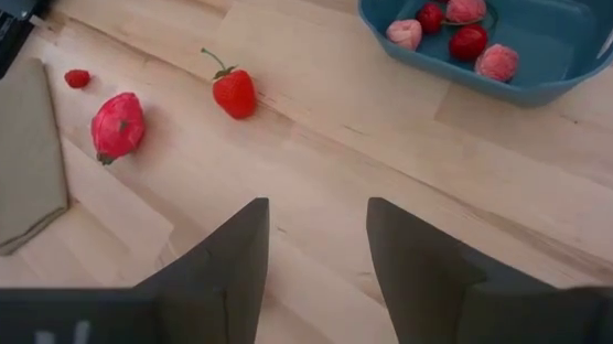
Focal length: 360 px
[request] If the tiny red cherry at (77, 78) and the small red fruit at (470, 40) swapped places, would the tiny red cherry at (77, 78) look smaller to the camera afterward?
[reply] no
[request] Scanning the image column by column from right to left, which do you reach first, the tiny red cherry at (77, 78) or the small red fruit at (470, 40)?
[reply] the small red fruit
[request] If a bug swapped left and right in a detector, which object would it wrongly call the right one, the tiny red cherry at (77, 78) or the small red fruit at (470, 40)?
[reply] the tiny red cherry
